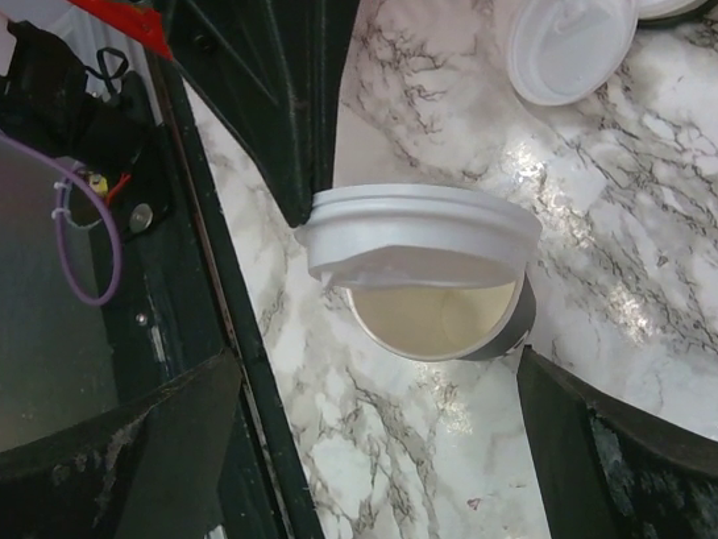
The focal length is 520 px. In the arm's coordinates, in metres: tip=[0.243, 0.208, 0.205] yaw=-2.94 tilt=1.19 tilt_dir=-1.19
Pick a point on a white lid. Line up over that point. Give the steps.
White lid: at (389, 235)
Going straight down, the gripper lands at: (513, 412)
Offset right in the picture ≈ 0.005 m (measured in the arm's xy plane; from this camera angle, the point appears left of the landing spot)
Offset up in the picture ≈ 0.040 m
Picture right, in the arm's axes = (cos(yaw), sin(yaw)) = (cos(-2.94), sin(-2.94)) = (-0.980, -0.200)
Picture up, in the arm's axes = (-sin(yaw), cos(yaw)) = (0.200, -0.980)
Move = offset right × picture right + offset up × picture up = 0.005 × (-0.980, -0.200) + 0.040 × (0.200, -0.980) = (0.003, -0.040) m
Goal = tip + move = (0.243, 0.208) + (0.003, -0.040) = (0.246, 0.168) m
Distance to move = √(0.003² + (-0.040)²) = 0.040 m
Lined up to begin with (within 0.02 m)? 0.040 ≥ 0.02, so no
